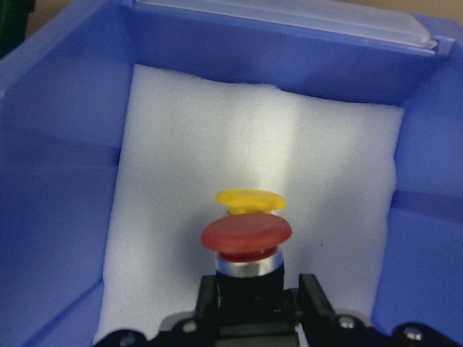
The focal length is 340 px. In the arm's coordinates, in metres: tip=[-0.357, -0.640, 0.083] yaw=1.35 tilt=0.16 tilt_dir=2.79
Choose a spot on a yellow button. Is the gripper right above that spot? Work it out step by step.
Yellow button: pixel (243, 202)
Going straight down, the gripper lands at: (257, 294)
Offset right in the picture ≈ -0.006 m
Offset up in the picture ≈ 0.043 m
Picture right, in the arm's axes = (cos(yaw), sin(yaw)) = (cos(1.35), sin(1.35)) = (0.219, 0.976)
Picture up, in the arm's axes = (-sin(yaw), cos(yaw)) = (-0.976, 0.219)
Move = offset right × picture right + offset up × picture up = -0.006 × (0.219, 0.976) + 0.043 × (-0.976, 0.219) = (-0.043, 0.004) m
Target = tip + move = (-0.357, -0.640) + (-0.043, 0.004) = (-0.400, -0.636) m
Distance to move = √((-0.043)² + 0.004²) = 0.043 m
Lined up (within 0.02 m)? 0.043 ≥ 0.02, so no
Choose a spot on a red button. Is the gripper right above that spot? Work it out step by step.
Red button: pixel (241, 236)
Going straight down, the gripper lands at: (257, 294)
Offset right in the picture ≈ -0.008 m
Offset up in the picture ≈ 0.029 m
Picture right, in the arm's axes = (cos(yaw), sin(yaw)) = (cos(1.35), sin(1.35)) = (0.219, 0.976)
Picture up, in the arm's axes = (-sin(yaw), cos(yaw)) = (-0.976, 0.219)
Move = offset right × picture right + offset up × picture up = -0.008 × (0.219, 0.976) + 0.029 × (-0.976, 0.219) = (-0.030, -0.001) m
Target = tip + move = (-0.357, -0.640) + (-0.030, -0.001) = (-0.387, -0.641) m
Distance to move = √((-0.030)² + (-0.001)²) = 0.030 m
Lined up (within 0.02 m)? 0.030 ≥ 0.02, so no
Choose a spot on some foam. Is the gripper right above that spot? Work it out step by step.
Foam: pixel (201, 137)
Going straight down, the gripper lands at: (257, 294)
Offset right in the picture ≈ -0.029 m
Offset up in the picture ≈ 0.083 m
Picture right, in the arm's axes = (cos(yaw), sin(yaw)) = (cos(1.35), sin(1.35)) = (0.219, 0.976)
Picture up, in the arm's axes = (-sin(yaw), cos(yaw)) = (-0.976, 0.219)
Move = offset right × picture right + offset up × picture up = -0.029 × (0.219, 0.976) + 0.083 × (-0.976, 0.219) = (-0.087, -0.010) m
Target = tip + move = (-0.357, -0.640) + (-0.087, -0.010) = (-0.444, -0.650) m
Distance to move = √((-0.087)² + (-0.010)²) = 0.088 m
Lined up (within 0.02 m)? 0.088 ≥ 0.02, so no
